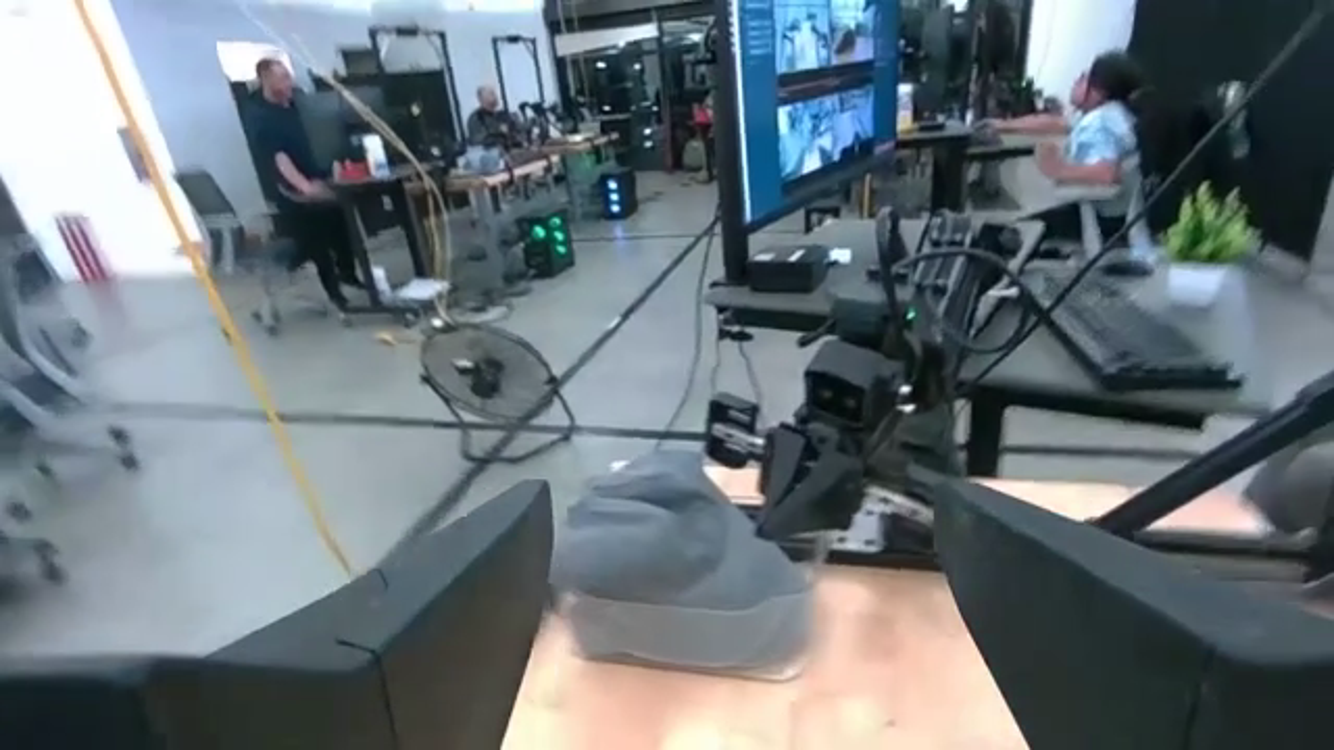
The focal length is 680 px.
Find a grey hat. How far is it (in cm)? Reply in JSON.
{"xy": [668, 563], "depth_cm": 58.3}
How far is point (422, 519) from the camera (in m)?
2.404
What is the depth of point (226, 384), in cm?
380.8
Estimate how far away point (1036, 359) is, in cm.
96.4
